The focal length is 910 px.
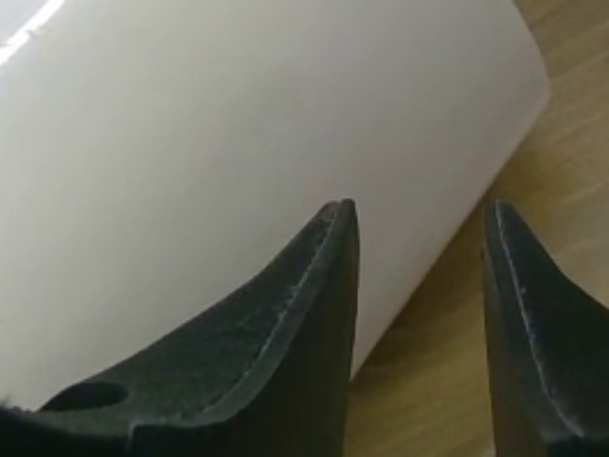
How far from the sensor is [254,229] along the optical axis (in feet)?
0.565

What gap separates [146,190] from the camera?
6.27 inches

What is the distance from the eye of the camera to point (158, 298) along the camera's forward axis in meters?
0.168

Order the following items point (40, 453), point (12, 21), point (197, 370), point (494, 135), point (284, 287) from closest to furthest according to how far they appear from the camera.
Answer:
point (40, 453), point (197, 370), point (284, 287), point (12, 21), point (494, 135)

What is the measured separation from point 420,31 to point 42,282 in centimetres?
8.0

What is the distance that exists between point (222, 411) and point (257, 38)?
0.094m

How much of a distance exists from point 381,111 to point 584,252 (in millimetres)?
184

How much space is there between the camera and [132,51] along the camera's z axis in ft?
0.496

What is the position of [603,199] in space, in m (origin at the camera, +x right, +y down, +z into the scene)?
(0.112, -0.010, 0.332)

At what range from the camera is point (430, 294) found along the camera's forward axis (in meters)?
0.354

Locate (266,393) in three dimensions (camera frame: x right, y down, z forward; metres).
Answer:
(-0.003, 0.014, 0.085)

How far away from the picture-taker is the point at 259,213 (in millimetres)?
171

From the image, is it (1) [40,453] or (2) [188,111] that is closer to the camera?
(1) [40,453]

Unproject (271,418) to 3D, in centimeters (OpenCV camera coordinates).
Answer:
(-0.3, 1.7, 8.6)

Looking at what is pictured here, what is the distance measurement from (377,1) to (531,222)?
0.650 feet

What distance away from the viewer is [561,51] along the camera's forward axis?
1.135 feet

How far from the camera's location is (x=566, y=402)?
0.233 ft

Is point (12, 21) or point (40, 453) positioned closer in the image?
point (40, 453)

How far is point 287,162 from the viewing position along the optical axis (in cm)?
16.9

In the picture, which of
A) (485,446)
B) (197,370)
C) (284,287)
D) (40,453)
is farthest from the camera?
(485,446)

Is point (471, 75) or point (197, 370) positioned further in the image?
point (471, 75)

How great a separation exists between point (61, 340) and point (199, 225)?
0.029 metres

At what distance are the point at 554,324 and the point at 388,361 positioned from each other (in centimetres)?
26.8
